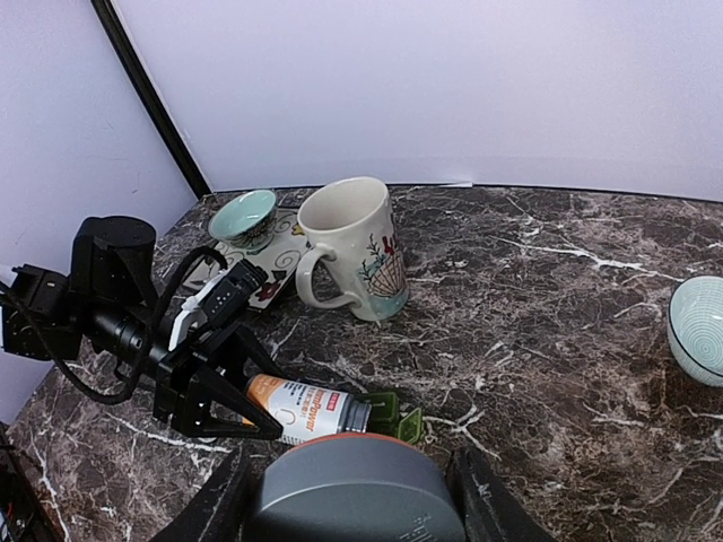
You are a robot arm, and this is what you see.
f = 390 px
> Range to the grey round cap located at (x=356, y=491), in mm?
~66 mm
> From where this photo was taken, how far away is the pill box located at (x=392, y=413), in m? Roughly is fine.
~0.32 m
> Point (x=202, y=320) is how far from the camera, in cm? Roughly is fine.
~29 cm
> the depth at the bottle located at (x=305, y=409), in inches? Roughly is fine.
~11 in
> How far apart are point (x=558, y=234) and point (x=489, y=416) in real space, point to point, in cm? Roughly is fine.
~26 cm
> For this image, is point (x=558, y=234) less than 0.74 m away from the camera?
Yes
